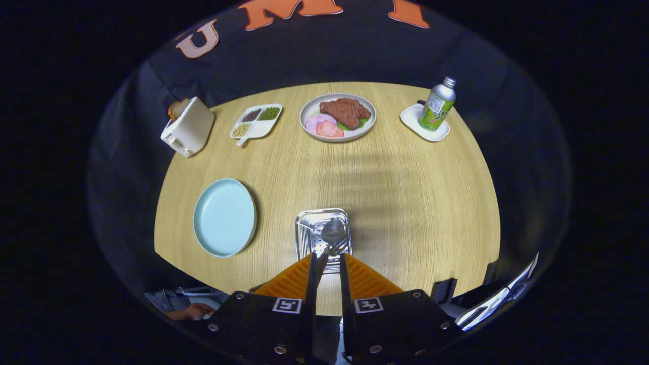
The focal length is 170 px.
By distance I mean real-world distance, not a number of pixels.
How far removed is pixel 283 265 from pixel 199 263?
0.276 m

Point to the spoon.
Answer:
(333, 231)

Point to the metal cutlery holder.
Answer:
(310,234)

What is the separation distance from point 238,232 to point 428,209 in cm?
40.9

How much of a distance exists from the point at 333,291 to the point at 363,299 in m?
0.246

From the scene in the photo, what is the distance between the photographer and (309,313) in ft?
0.209

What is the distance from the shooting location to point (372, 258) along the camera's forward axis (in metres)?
0.273

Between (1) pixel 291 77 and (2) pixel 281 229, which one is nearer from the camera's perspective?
(2) pixel 281 229

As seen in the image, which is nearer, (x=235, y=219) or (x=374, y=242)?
(x=374, y=242)

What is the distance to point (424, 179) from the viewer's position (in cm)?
31.6

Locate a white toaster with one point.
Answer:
(187, 126)

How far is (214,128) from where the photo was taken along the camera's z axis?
500mm

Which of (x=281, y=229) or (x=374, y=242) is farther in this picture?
(x=281, y=229)

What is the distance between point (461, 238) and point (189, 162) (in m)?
0.852

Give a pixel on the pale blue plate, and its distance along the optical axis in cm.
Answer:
(224, 218), 33.8 cm

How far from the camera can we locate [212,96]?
0.553 m

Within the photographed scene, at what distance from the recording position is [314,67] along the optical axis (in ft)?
1.501

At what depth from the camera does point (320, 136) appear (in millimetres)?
363

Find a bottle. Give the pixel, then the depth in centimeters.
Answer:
(437, 104), 25.9 centimeters

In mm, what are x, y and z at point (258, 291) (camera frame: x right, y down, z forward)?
(-43, 72, 76)

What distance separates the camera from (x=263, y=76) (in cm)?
49.2

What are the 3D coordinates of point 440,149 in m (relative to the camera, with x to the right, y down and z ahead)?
(0.281, -0.114, 0.337)
